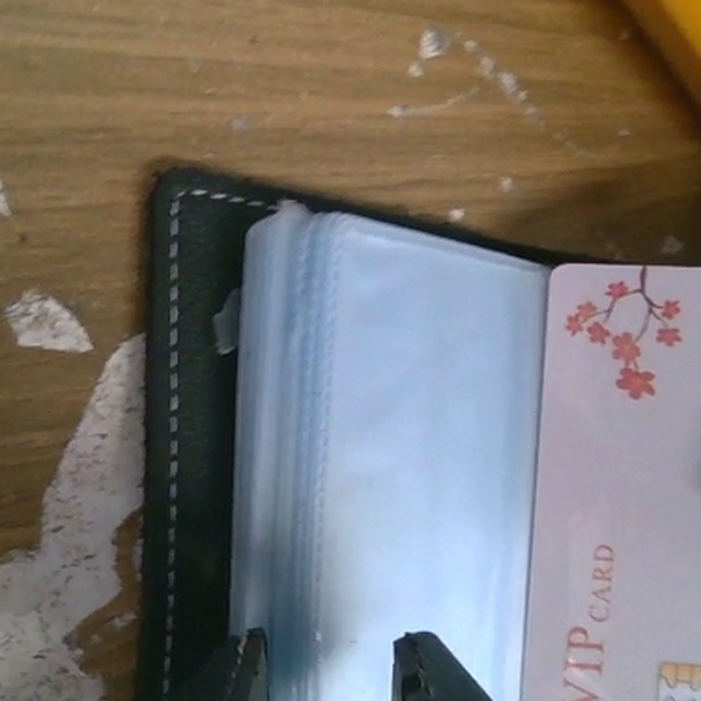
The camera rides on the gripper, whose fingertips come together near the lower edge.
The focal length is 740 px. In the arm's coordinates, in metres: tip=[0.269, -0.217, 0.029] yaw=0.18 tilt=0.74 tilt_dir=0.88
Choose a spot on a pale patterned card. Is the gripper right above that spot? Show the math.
Pale patterned card: pixel (683, 638)
Going straight down, the gripper lands at: (301, 665)
Gap right in the picture ≈ 0.069 m
Gap up in the picture ≈ -0.005 m (as if seen from straight overhead; perspective puts the point's pixel above the landing spot)
Picture right, in the arm's axes = (cos(yaw), sin(yaw)) = (cos(0.18), sin(0.18)) = (0.984, 0.179)
Picture up, in the arm's axes = (-sin(yaw), cos(yaw)) = (-0.179, 0.984)
Move = gap right × picture right + gap up × picture up = 0.069 × (0.984, 0.179) + (-0.005) × (-0.179, 0.984) = (0.069, 0.007) m
Target = tip + move = (0.269, -0.217) + (0.069, 0.007) = (0.338, -0.210) m
Distance to move = √(0.069² + 0.007²) = 0.069 m
Lined up (within 0.02 m)? 0.069 ≥ 0.02, so no
